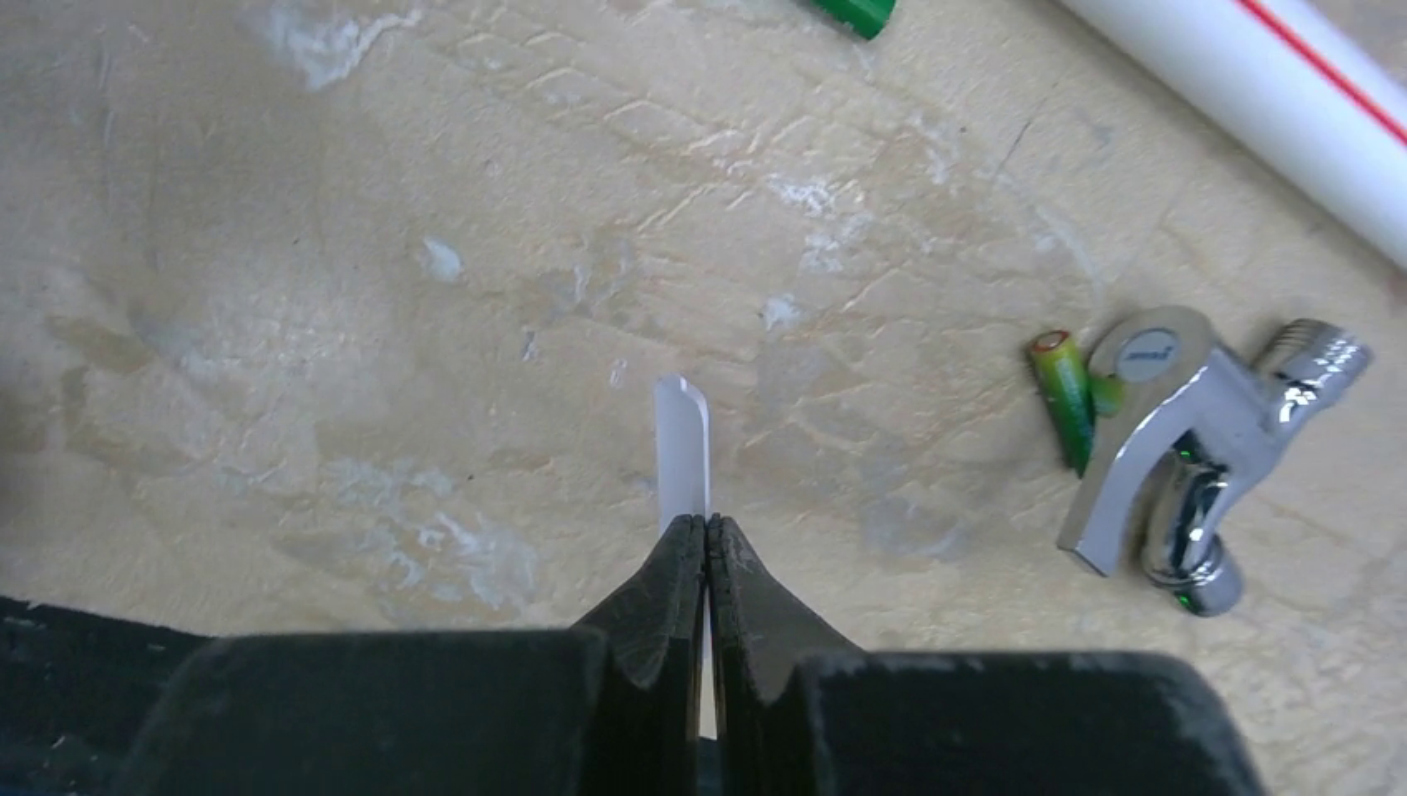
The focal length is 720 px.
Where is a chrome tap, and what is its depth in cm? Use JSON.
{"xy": [1187, 440], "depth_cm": 17.2}
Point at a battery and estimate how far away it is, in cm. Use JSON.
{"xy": [1062, 398], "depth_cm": 18.1}
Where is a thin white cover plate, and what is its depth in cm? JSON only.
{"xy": [682, 440], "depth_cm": 14.4}
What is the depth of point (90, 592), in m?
0.167
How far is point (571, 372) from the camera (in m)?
0.168
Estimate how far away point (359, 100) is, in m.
0.143
